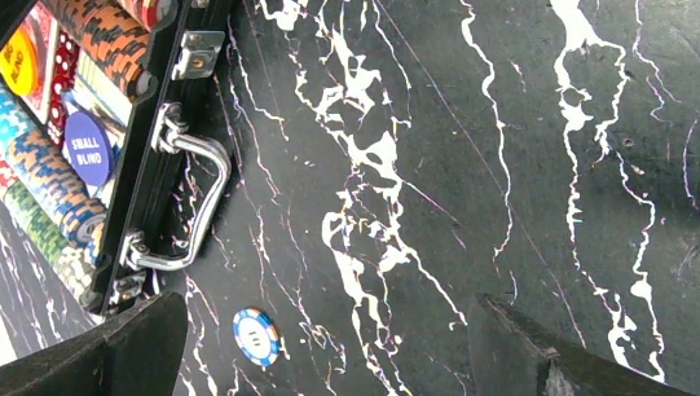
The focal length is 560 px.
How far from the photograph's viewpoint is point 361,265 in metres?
0.29

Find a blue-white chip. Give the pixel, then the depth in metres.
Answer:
[256,337], 0.356 metres

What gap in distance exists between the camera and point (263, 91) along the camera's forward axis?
0.30 m

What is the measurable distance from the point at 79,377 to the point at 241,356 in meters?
0.30

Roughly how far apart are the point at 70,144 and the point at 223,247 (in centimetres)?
11.8

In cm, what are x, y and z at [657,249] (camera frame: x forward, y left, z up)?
(20.0, -11.1, -1.8)

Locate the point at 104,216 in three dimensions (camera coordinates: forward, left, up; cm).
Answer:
(38.7, 17.0, -1.3)

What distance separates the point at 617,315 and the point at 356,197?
12.9 cm

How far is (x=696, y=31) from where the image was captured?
178 millimetres

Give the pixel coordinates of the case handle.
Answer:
(192, 201)

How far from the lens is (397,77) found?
248 millimetres

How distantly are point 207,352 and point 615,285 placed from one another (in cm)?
29.2

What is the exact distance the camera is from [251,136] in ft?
1.03

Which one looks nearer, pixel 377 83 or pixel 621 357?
pixel 621 357

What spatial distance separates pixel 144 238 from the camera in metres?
0.37

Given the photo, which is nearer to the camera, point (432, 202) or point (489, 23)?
point (489, 23)

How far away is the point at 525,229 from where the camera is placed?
0.751ft

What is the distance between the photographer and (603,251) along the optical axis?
0.695 feet

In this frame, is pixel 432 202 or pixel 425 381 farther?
pixel 425 381
